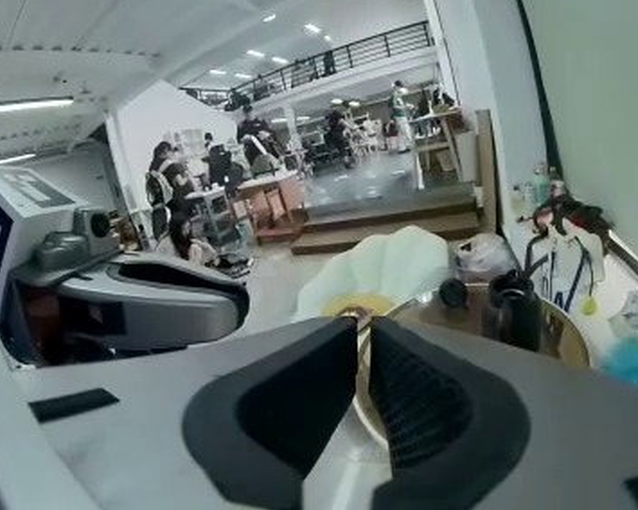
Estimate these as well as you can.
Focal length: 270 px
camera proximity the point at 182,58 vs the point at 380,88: the point at 182,58
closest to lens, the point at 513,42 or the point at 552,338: the point at 552,338
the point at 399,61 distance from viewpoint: 4.95 m
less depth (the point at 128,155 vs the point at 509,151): the point at 509,151
